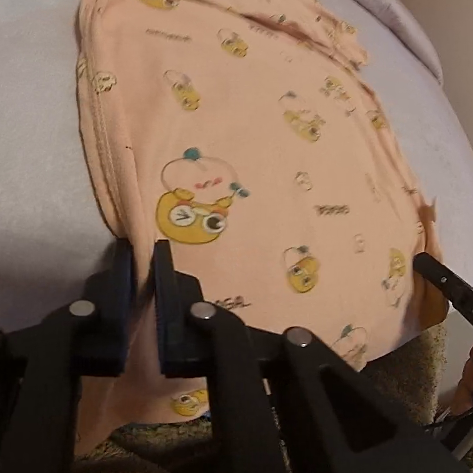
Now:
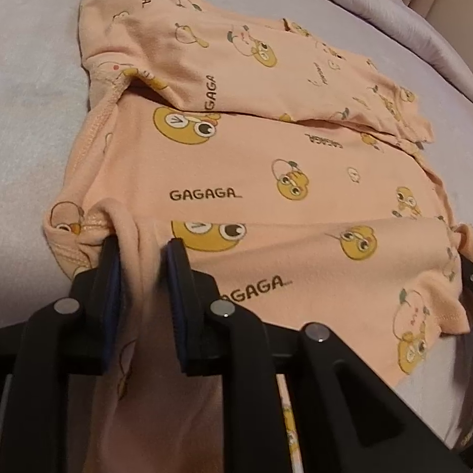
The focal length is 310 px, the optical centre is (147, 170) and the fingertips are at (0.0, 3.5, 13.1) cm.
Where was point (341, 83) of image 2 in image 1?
[284, 4]
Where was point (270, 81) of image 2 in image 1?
out of view
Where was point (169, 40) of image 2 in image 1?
out of view
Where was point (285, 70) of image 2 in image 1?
out of view
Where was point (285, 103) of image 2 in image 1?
[232, 2]
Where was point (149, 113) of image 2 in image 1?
out of view
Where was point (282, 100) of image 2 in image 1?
[230, 1]
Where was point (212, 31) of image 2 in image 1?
out of view
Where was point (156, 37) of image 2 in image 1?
out of view
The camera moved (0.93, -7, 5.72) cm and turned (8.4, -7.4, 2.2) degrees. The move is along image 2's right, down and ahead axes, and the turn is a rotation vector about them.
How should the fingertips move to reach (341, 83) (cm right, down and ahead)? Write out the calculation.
Match in image 1: (284, 4)
Lens distortion: too large to triangulate
Estimated depth ≈ 23.4 cm
Right of the camera ≈ 17.5 cm
Down from the camera ≈ -7.9 cm
Offset = (right, down, depth) − fingertips = (17.5, -7.9, 23.4) − (0.0, 3.5, 13.1) = (17.5, -11.4, 10.3) cm
Between the fingers? no
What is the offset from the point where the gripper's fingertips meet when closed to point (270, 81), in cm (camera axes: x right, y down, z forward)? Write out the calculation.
Match in image 1: out of view, so can't triangulate
Estimated depth ≈ 19.7 cm
Right of the camera ≈ 8.5 cm
Down from the camera ≈ -6.2 cm
Offset = (right, down, depth) − fingertips = (8.5, -6.2, 19.7) − (0.0, 3.5, 13.1) = (8.5, -9.7, 6.6) cm
Between the fingers? no
